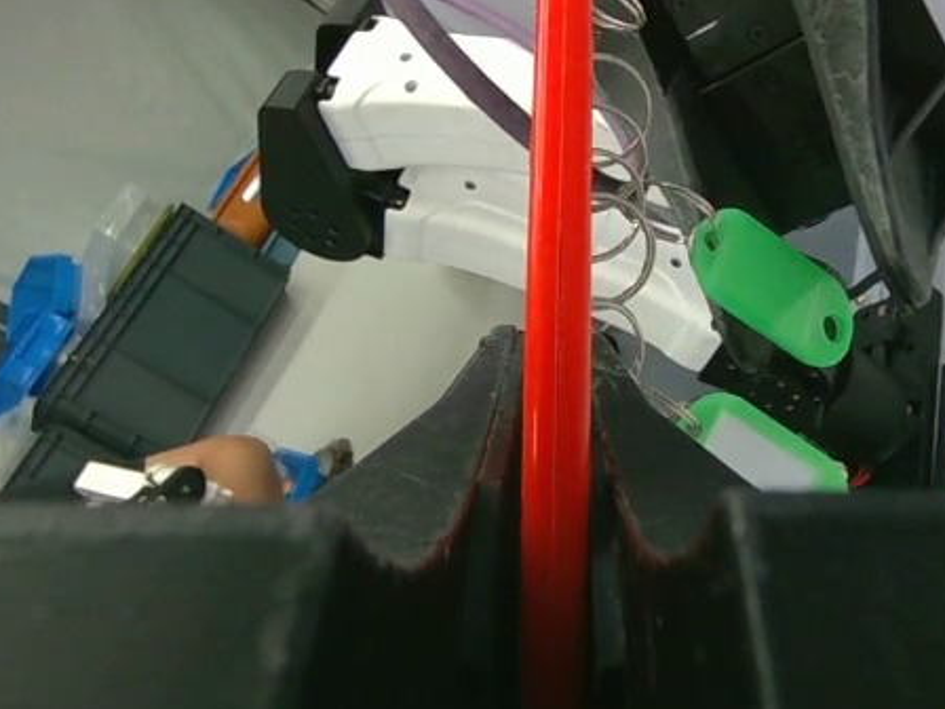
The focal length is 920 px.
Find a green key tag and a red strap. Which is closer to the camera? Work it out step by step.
Green key tag: at (779, 294), depth ≈ 21.3 cm
Red strap: at (555, 336), depth ≈ 8.8 cm
Compare the depths: 8.8 < 21.3
Answer: red strap
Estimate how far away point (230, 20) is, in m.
2.942
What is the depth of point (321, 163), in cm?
44.9
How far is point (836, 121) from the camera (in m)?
0.209
